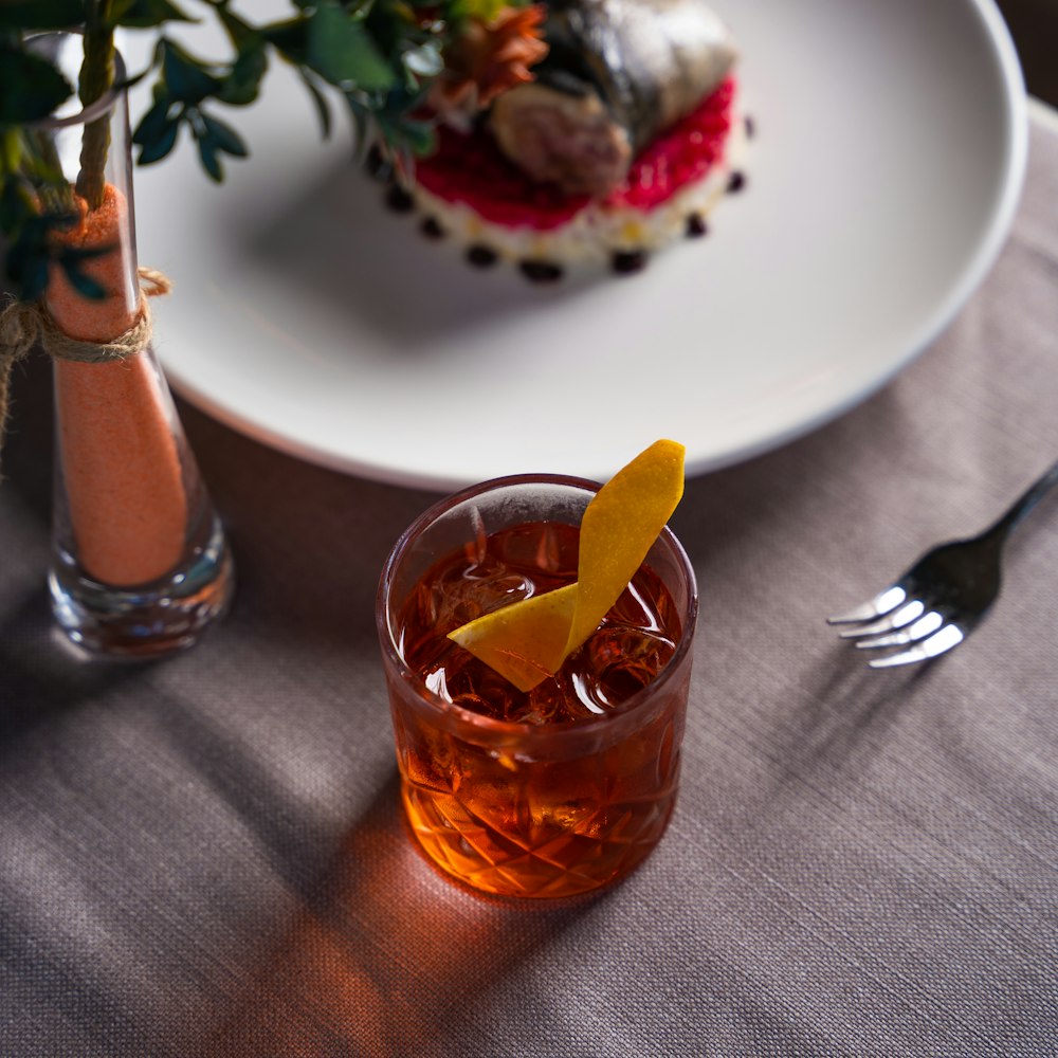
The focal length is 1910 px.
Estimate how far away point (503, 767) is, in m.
0.487
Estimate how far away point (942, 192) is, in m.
0.703
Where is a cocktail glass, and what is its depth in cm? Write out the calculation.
Position in the image: (544, 754)
Edge pixels: (493, 481), (566, 894)
Size in pixels = √((566 − 493)² + (894 − 481)²) = 419 px
Actual size ≈ 11.2 cm
Depth = focal length × actual size ÷ size in pixels = 1910 × 11.2 ÷ 419 = 51.1 cm
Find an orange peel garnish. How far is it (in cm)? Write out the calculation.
Position in the image: (599, 573)
Edge pixels: (499, 673), (683, 451)
Size in pixels = √((683 − 499)² + (673 − 451)²) = 288 px
Actual size ≈ 7.3 cm
Depth = focal length × actual size ÷ size in pixels = 1910 × 7.3 ÷ 288 = 48.4 cm
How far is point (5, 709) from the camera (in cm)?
57.6
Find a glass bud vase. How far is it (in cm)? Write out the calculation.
Position in the image: (120, 418)
Edge pixels: (73, 33), (149, 655)
Size in pixels = √((149 − 73)² + (655 − 33)²) = 627 px
Actual size ≈ 18.0 cm
Depth = focal length × actual size ÷ size in pixels = 1910 × 18.0 ÷ 627 = 54.8 cm
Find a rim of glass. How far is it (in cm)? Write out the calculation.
Position in the image: (521, 725)
Edge pixels: (381, 585), (686, 652)
Size in pixels = √((686 − 381)² + (652 − 585)²) = 312 px
Actual size ≈ 7.9 cm
Depth = focal length × actual size ÷ size in pixels = 1910 × 7.9 ÷ 312 = 48.4 cm
